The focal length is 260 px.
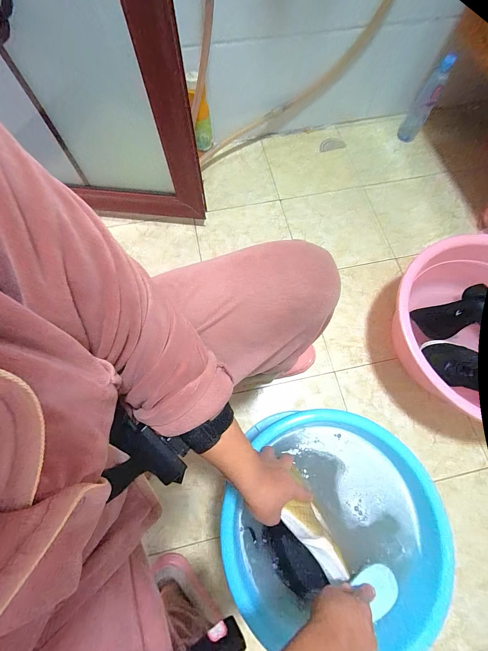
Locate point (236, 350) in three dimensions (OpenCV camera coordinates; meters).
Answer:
(-0.009, 0.029, 0.309)

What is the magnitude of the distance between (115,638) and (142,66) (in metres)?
0.840

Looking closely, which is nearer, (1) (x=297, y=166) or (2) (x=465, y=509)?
(2) (x=465, y=509)

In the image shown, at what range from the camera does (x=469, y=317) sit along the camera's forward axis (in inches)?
28.97

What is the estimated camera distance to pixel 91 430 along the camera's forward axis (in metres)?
0.183

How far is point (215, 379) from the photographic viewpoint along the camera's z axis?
0.277 meters

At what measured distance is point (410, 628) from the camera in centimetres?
38.5

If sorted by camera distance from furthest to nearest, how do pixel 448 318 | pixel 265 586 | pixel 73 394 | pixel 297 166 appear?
pixel 297 166 → pixel 448 318 → pixel 265 586 → pixel 73 394

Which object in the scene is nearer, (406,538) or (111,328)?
(111,328)

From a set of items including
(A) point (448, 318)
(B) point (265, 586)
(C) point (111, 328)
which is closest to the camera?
(C) point (111, 328)

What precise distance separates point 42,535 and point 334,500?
18.50 inches

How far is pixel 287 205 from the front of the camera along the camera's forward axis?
0.921 metres

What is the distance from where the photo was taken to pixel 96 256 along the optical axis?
176 mm

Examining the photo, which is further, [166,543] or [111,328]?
[166,543]

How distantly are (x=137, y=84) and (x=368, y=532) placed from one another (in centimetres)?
95.7

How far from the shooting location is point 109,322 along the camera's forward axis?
0.199 meters

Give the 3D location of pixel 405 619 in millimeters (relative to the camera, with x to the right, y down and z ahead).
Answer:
(240, 435, 392)

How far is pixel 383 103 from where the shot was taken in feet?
3.252

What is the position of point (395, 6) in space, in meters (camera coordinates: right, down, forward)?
(0.413, -0.870, 0.722)

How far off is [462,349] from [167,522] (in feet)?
2.713

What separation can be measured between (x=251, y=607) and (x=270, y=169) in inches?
46.16

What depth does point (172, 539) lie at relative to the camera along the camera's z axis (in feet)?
1.989

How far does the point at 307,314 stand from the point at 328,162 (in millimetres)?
921
